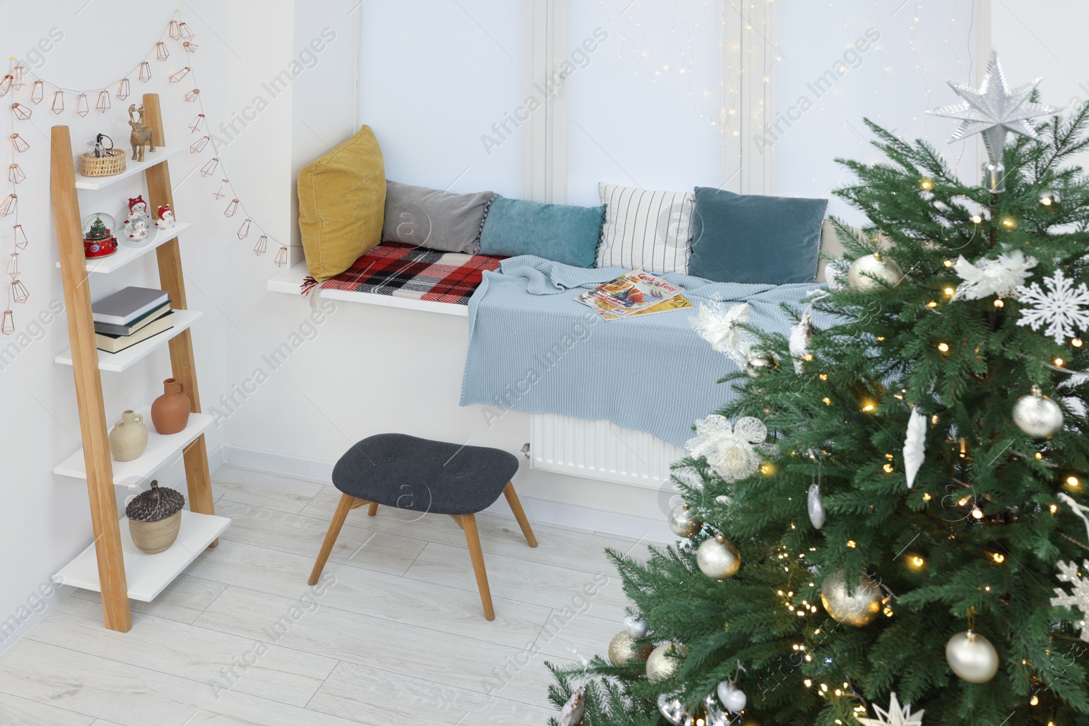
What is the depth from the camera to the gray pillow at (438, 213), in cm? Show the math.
Opposite edges: (384, 211), (483, 222)
Physical size across the view ≈ 31.9 cm
Size in pixels = √((483 - 384)² + (222 - 211)²) = 100 px
Focal length ≈ 930 px
Depth = focal length × physical size / size in pixels = 930 × 31.9 / 100 = 296.7 cm
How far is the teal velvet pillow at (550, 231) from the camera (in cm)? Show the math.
Opposite edges: (484, 221), (600, 236)
Physical size across the view ≈ 36.0 cm
Size in pixels = √((600 - 484)² + (236 - 221)²) = 117 px
Depth = focal length × physical size / size in pixels = 930 × 36.0 / 117 = 286.2 cm
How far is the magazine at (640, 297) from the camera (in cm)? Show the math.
Opposite edges: (574, 298), (691, 305)
Physical size across the view ≈ 33.1 cm
Size in pixels = √((691 - 574)² + (305 - 298)²) = 117 px
Depth = focal length × physical size / size in pixels = 930 × 33.1 / 117 = 263.1 cm
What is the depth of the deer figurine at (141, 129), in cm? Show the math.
Opposite edges: (134, 104), (140, 161)
Physical size across the view ≈ 14.8 cm
Size in pixels = √((140 - 134)² + (161 - 104)²) = 57 px
Depth = focal length × physical size / size in pixels = 930 × 14.8 / 57 = 241.5 cm
